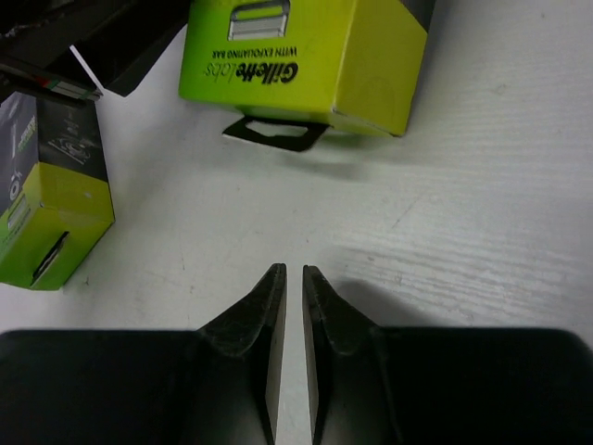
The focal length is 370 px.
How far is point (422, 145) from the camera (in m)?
0.155
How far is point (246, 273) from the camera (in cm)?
20.0
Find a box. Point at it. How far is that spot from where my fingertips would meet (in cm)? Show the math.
Where the fingertips would meet: pixel (287, 267), depth ≈ 14.9 cm
Box: pixel (330, 62), depth ≈ 12.2 cm
Ahead = object depth - fingertip depth = 12.2 - 14.9 = -2.7 cm
Right of the fingertips ≈ 1.5 cm
Down from the fingertips ≈ -7.2 cm
Distance = √(ahead² + right² + down²) = √((-2.7)² + 1.5² + (-7.2)²) = 7.8 cm
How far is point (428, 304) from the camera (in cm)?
14.0
